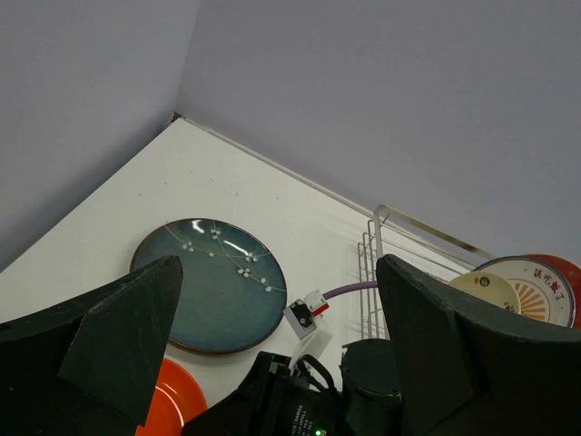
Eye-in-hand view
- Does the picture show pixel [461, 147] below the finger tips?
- no
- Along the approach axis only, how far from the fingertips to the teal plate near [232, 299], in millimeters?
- 142 mm
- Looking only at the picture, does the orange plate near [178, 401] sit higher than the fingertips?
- no
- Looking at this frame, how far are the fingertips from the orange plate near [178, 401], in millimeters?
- 304 mm
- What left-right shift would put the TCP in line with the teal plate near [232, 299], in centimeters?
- left: 7.5 cm
